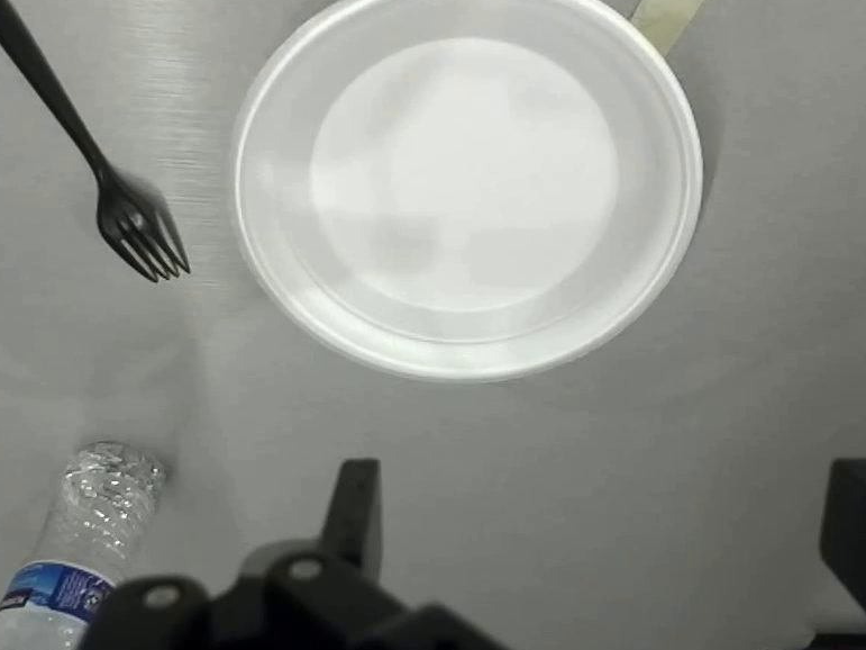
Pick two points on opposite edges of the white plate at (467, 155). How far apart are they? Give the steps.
True size ≈ 21.6 cm
Edges: (235, 177), (701, 177)
Size in pixels = 701 - 235 = 466 px
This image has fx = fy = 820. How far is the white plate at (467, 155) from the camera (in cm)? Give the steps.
Depth = focal length · true size / size in pixels = 820 · 21.6 / 466 = 38.0 cm
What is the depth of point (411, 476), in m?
0.566
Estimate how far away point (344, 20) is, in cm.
33.7
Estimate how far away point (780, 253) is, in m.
0.438
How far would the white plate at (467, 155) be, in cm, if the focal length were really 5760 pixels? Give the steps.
Depth = focal length · true size / size in pixels = 5760 · 21.6 / 466 = 267.0 cm
